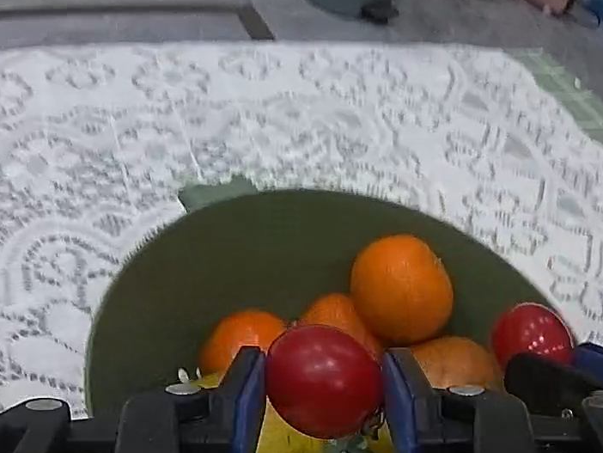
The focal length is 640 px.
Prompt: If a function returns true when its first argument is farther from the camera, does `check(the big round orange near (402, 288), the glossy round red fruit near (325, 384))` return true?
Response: Yes

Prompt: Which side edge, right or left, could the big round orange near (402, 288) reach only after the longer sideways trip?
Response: Left

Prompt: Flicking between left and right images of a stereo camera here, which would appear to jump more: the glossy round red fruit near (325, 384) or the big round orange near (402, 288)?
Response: The glossy round red fruit

